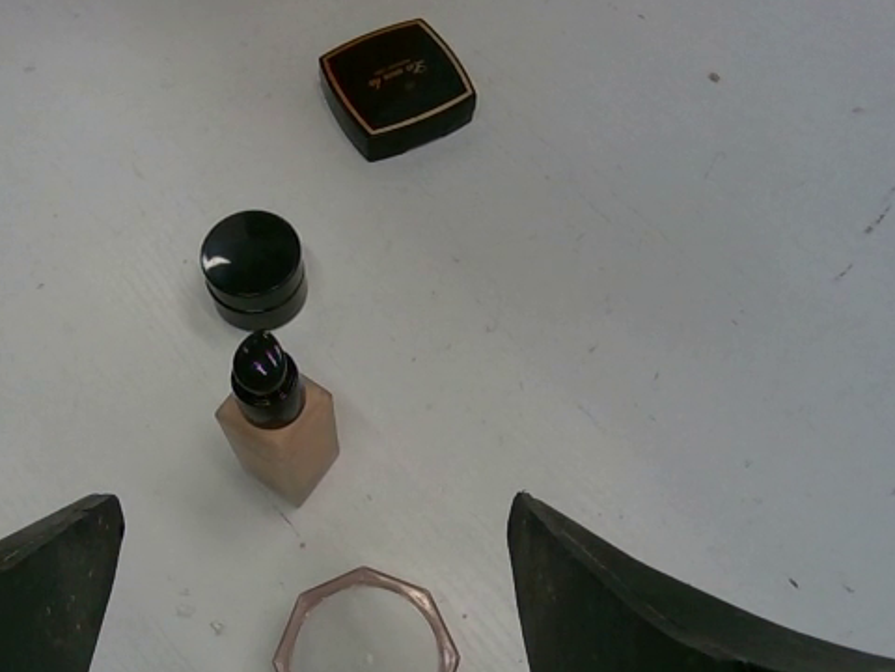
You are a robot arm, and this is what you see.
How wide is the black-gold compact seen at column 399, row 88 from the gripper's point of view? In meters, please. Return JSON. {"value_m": 0.070}
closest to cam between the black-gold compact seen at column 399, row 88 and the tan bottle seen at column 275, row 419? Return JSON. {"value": "tan bottle"}
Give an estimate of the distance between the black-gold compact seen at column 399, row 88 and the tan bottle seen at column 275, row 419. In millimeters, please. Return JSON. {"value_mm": 215}
